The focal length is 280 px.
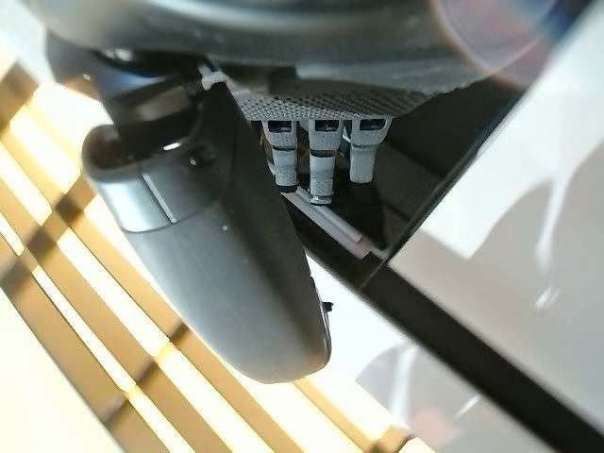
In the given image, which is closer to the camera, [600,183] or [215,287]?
[215,287]

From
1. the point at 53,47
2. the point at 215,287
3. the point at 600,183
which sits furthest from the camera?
the point at 600,183

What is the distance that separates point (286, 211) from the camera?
0.07 metres

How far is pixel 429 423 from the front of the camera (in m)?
0.17

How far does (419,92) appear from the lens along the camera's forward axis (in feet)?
0.21

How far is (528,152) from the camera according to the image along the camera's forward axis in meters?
0.17

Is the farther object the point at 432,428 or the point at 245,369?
the point at 432,428

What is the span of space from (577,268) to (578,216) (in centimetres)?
2.9

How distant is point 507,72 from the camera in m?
0.16

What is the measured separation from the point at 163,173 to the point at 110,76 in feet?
0.06

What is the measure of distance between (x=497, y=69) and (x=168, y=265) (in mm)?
86

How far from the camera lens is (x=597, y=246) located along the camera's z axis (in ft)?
0.51

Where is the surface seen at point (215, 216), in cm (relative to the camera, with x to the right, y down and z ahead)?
(-1.7, -0.4, 5.6)

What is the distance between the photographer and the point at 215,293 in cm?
6.9

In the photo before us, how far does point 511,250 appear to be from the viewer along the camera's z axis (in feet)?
0.54

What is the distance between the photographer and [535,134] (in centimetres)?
16.5

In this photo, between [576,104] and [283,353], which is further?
[576,104]

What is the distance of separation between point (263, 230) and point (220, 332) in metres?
0.03

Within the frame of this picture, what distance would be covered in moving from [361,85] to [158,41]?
0.129 ft

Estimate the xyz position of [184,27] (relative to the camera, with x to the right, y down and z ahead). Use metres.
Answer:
(-0.017, -0.030, 0.042)

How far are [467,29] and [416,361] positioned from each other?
16.6cm

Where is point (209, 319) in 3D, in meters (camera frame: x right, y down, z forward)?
(-0.023, 0.021, 0.073)

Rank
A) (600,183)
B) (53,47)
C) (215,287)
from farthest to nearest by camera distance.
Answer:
(600,183)
(215,287)
(53,47)
